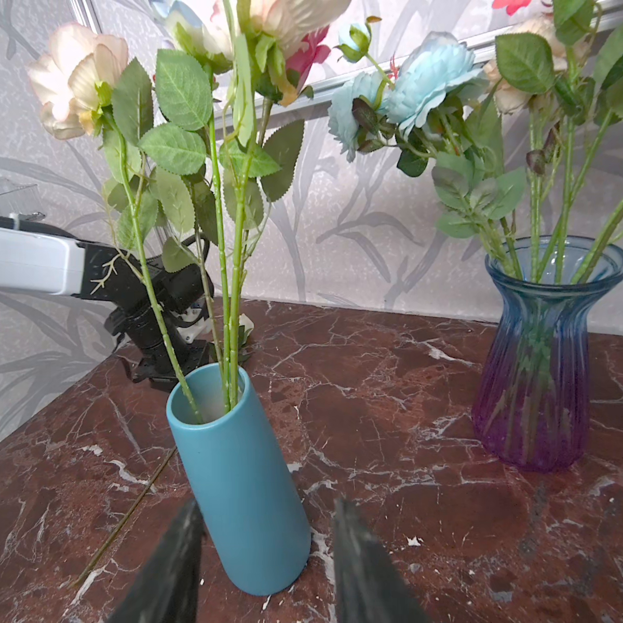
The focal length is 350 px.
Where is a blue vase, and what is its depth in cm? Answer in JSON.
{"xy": [245, 491], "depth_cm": 28.3}
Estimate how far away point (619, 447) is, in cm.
38.6
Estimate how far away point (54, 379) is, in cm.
80.1
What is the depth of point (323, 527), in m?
0.39
